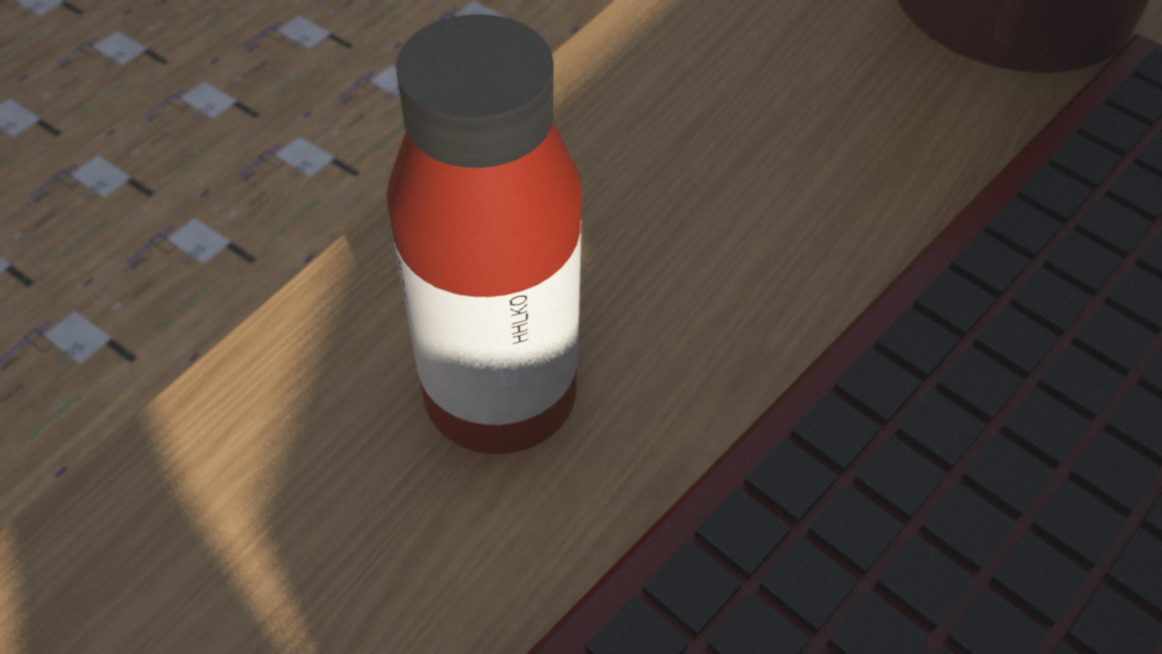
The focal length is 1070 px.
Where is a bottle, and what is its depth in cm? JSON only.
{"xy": [487, 232], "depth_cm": 21.6}
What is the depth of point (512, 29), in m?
0.211
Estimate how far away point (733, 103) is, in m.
0.365
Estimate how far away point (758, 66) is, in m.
0.377
